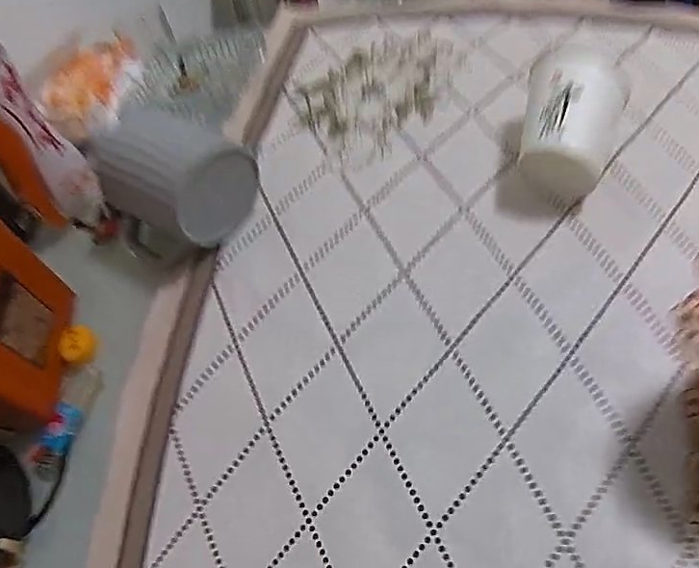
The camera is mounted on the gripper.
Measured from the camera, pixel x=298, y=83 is 53.5 centimeters away.
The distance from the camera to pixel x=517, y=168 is 41.5 centimeters.
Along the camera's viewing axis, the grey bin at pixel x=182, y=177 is 37.8 centimeters out.
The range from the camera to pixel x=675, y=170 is 39.0 centimeters.
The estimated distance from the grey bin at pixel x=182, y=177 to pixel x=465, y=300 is 19.9 centimeters.
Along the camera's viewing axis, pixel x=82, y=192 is 49.7 centimeters out.
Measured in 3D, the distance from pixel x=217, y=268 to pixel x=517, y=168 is 22.6 centimeters.
